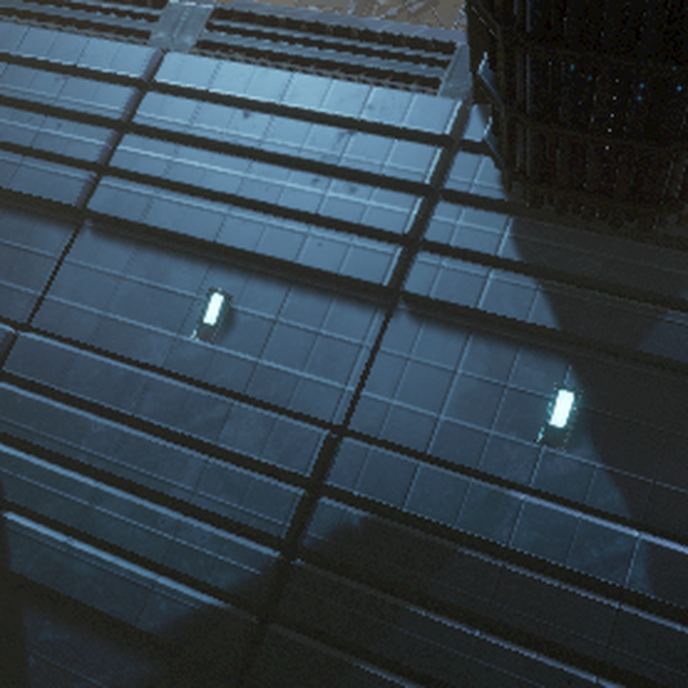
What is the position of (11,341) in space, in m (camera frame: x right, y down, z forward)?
(-5.68, 0.00, 13.52)

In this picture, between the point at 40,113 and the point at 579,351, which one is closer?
the point at 579,351

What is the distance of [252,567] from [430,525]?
2.58 meters

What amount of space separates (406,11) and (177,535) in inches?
1023

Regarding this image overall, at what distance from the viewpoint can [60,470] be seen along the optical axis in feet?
40.2

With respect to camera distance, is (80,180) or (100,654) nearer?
(100,654)

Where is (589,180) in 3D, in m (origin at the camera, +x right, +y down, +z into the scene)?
(3.34, -2.20, 11.05)

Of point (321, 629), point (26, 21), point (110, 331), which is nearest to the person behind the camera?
point (321, 629)

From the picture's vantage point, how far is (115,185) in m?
14.3

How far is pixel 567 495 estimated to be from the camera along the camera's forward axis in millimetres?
10664

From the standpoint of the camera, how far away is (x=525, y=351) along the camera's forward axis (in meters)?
11.6

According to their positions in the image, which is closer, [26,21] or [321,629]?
[321,629]

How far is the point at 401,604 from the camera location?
10.3m

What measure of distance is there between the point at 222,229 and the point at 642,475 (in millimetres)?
7584

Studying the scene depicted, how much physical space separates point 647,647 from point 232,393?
6.92m

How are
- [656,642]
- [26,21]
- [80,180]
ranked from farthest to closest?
[26,21] → [80,180] → [656,642]

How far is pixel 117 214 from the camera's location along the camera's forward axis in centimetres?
1398

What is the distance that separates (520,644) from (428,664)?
1218 mm

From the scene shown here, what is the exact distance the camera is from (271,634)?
10.5 metres

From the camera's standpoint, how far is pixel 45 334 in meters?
13.8

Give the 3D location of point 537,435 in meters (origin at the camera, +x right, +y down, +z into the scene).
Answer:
(2.70, 1.32, 11.07)

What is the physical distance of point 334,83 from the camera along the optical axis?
1412 centimetres

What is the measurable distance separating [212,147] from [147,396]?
15.5ft
